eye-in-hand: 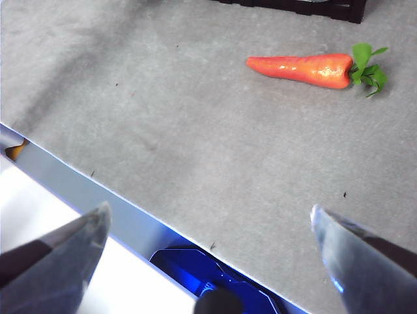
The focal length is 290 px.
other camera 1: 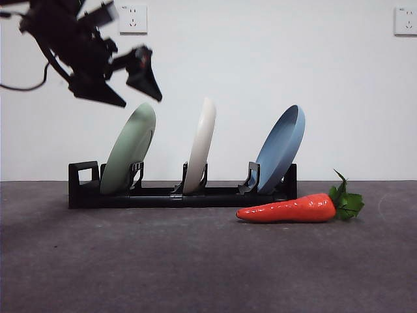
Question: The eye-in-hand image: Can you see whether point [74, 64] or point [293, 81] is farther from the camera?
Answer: point [74, 64]

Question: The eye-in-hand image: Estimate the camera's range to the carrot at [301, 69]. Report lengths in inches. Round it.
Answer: 15 inches

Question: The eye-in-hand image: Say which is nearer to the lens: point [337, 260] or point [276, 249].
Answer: point [337, 260]

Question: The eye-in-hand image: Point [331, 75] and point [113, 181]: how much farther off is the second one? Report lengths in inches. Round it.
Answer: 3 inches

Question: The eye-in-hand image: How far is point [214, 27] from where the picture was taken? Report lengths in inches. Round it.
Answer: 19 inches

